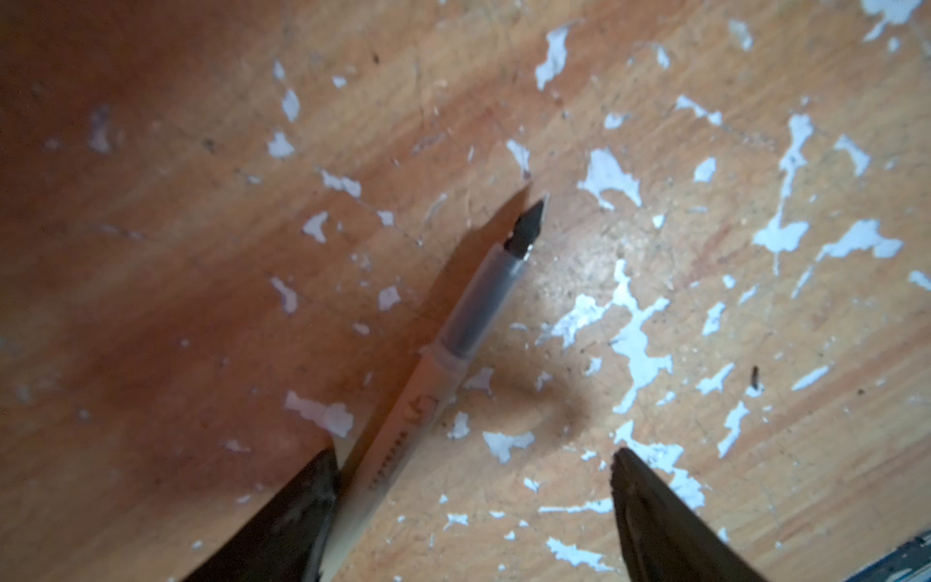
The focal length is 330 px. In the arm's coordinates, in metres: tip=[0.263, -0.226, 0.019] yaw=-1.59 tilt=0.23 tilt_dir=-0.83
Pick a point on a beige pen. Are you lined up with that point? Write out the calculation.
Beige pen: at (438, 374)
Spot straight below the gripper: (465, 445)
Error right in the picture ≈ -0.008 m
Error up in the picture ≈ 0.028 m
Picture right, in the arm's axes = (cos(yaw), sin(yaw)) = (cos(-1.59), sin(-1.59)) = (-0.019, -1.000)
Picture up, in the arm's axes = (-sin(yaw), cos(yaw)) = (1.000, -0.019)
Move = error right × picture right + error up × picture up = -0.008 × (-0.019, -1.000) + 0.028 × (1.000, -0.019) = (0.028, 0.007) m
New position = tip + move = (0.263, -0.226) + (0.028, 0.007) = (0.291, -0.219) m
Distance to move = √(0.028² + 0.007²) = 0.029 m
Lined up (within 0.02 m)? 0.029 ≥ 0.02, so no
